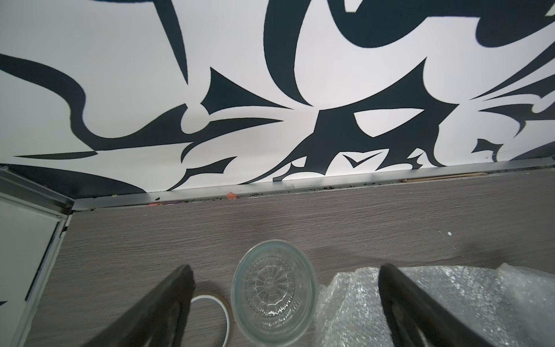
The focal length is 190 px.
I'm trying to figure out if the spot at pixel [420, 270] or the spot at pixel [390, 53] is closer to the camera. Which?
[a] the spot at pixel [420, 270]
[b] the spot at pixel [390, 53]
b
Which has the larger distance to the camera, the spot at pixel [383, 179] or the spot at pixel [226, 112]?
[a] the spot at pixel [226, 112]
[b] the spot at pixel [383, 179]
b
What depth does the camera see the spot at pixel [186, 215] at?
[a] 81 centimetres
[b] 17 centimetres
[c] 37 centimetres
c
In this picture, how far from the camera is the spot at pixel [401, 280]?
[a] 8 centimetres
[b] 12 centimetres
a
Tell me the distance from the viewpoint to the spot at pixel [378, 220].
[a] 23 centimetres
[b] 67 centimetres
[c] 39 centimetres
c
Compute the norm of the vector from the spot at pixel [186, 215] to the spot at pixel [420, 270].
[a] 44 centimetres
[b] 64 centimetres
a
Judging from the image, how far is the spot at pixel [226, 112] from the spot at pixel [390, 53]?
[a] 21 centimetres
[b] 39 centimetres
a
